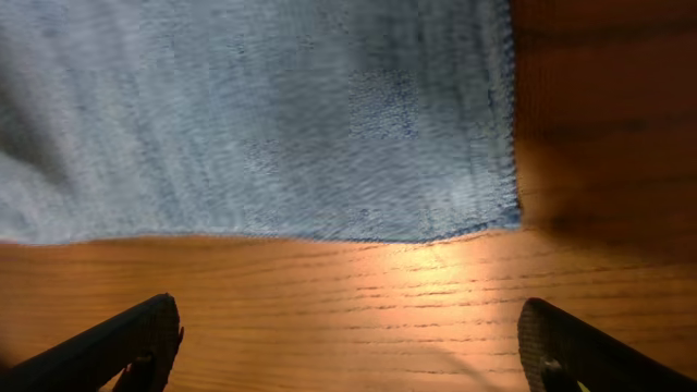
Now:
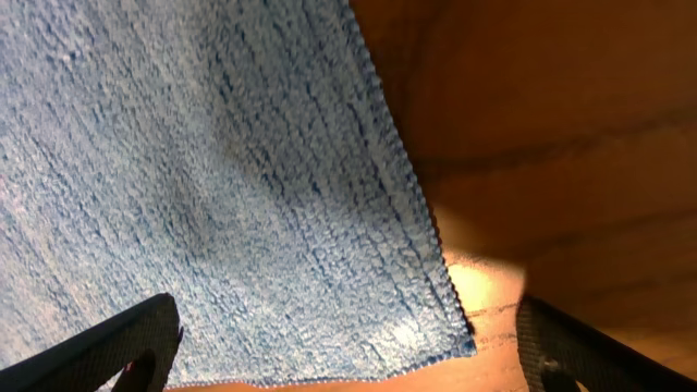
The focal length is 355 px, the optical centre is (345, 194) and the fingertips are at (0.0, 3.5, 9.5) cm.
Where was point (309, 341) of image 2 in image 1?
[368, 196]
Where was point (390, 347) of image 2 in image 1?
[442, 209]
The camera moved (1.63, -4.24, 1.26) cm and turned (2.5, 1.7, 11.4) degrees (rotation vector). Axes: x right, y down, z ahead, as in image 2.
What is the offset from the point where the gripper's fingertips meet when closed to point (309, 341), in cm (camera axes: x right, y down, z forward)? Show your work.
Match in image 1: (368, 196)
Lens distortion: small
With the camera's turn undone = (368, 196) rotated by (-2.5, -1.7, -11.4) degrees = (359, 208)
Disparity in y = 208 − 341 = -133 px
Pixels from centre = 208 − 194 = 14 px
Depth = (focal length × move down − pixels from centre × move ahead) ÷ disparity = (355 × (-4.24) − 14 × 1.26) ÷ (-133) = (-1505.2 − 17.64) ÷ (-133) = -1522.84 ÷ (-133) = 11.4 cm
Right of the camera = (x − centre x) × depth ÷ focal length = (309 − 345) × 11.4 ÷ 355 = -1.2 cm
Down from the camera = (y − centre y) × depth ÷ focal length = (341 − 194) × 11.4 ÷ 355 = 4.7 cm
Offset = (right, down, depth) − fingertips = (-1.2, 4.7, 11.4) − (0.0, 3.5, 9.5) = (-1.2, 1.2, 1.9) cm
Would closing now pinch that exact spot? no
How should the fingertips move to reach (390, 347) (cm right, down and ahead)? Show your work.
Match in image 1: (442, 209)
Lens distortion: small
With the camera's turn undone = (442, 209) rotated by (-2.5, -1.7, -11.4) degrees = (434, 206)
Disparity in y = 206 − 347 = -141 px
Pixels from centre = 206 − 194 = 12 px
Depth = (focal length × move down − pixels from centre × move ahead) ÷ disparity = (355 × (-4.24) − 12 × 1.26) ÷ (-141) = (-1505.2 − 15.12) ÷ (-141) = -1520.32 ÷ (-141) = 10.8 cm
Right of the camera = (x − centre x) × depth ÷ focal length = (390 − 345) × 10.8 ÷ 355 = 1.4 cm
Down from the camera = (y − centre y) × depth ÷ focal length = (347 − 194) × 10.8 ÷ 355 = 4.7 cm
Offset = (right, down, depth) − fingertips = (1.4, 4.7, 10.8) − (0.0, 3.5, 9.5) = (1.4, 1.2, 1.3) cm
Would closing now pinch that exact spot? maybe
